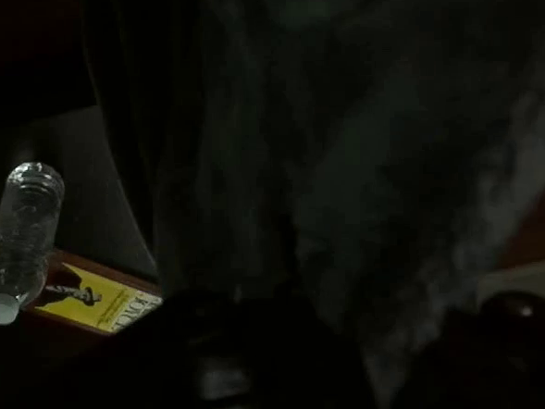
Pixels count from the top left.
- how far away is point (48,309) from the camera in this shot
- About 84.9 cm from the camera.
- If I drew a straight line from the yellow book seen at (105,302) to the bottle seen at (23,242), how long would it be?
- Looks like 22.3 cm.
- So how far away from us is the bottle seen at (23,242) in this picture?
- Around 65.3 cm.
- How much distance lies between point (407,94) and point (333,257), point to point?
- About 3.8 cm apart.
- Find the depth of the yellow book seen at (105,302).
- 85.6 cm or so.
